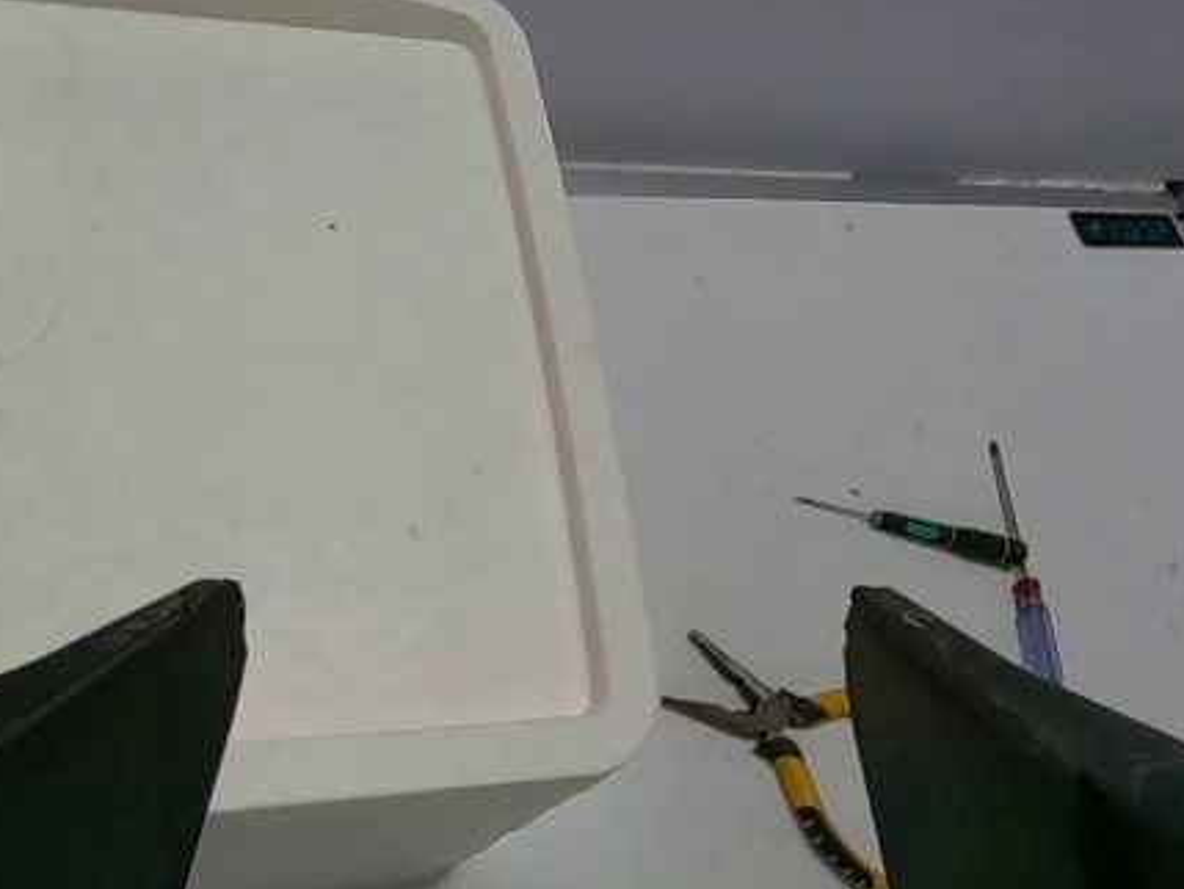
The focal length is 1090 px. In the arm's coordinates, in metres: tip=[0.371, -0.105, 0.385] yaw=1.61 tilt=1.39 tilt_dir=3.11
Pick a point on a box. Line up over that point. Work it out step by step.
Box: at (197, 288)
Going straight down, the gripper lands at: (393, 787)
Offset right in the image ≈ -0.066 m
Offset up in the image ≈ 0.139 m
Image right, in the arm's axes = (cos(yaw), sin(yaw)) = (cos(1.61), sin(1.61)) = (-0.039, 0.999)
Image up, in the arm's axes = (-sin(yaw), cos(yaw)) = (-0.999, -0.039)
Move = offset right × image right + offset up × image up = -0.066 × (-0.039, 0.999) + 0.139 × (-0.999, -0.039) = (-0.136, -0.071) m
Goal = tip + move = (0.371, -0.105) + (-0.136, -0.071) = (0.235, -0.176) m
Length of the move = √((-0.136)² + (-0.071)²) = 0.153 m
Already lined up (within 0.02 m)? 0.153 ≥ 0.02, so no
